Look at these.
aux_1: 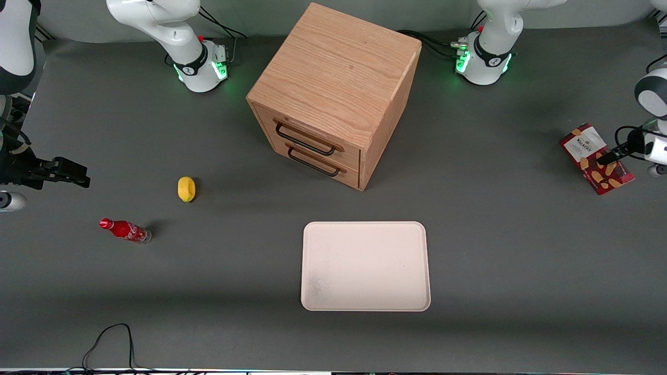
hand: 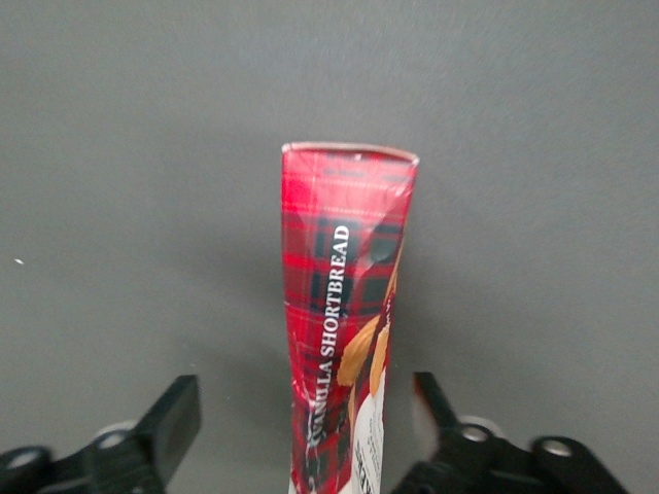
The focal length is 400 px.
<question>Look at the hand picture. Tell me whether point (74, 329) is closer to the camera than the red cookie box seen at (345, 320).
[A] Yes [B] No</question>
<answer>[B]</answer>
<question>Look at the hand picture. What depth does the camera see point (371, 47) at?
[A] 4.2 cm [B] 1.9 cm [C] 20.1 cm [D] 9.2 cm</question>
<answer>[C]</answer>
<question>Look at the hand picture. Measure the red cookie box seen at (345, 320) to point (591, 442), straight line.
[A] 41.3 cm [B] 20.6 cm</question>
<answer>[B]</answer>
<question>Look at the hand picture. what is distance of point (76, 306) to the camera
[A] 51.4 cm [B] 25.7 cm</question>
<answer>[B]</answer>
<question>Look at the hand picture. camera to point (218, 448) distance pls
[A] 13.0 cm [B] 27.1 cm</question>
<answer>[B]</answer>
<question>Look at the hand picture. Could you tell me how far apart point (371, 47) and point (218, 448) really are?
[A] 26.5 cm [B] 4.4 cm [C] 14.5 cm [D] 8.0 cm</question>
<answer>[A]</answer>
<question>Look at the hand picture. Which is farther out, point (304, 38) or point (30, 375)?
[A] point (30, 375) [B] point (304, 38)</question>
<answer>[A]</answer>
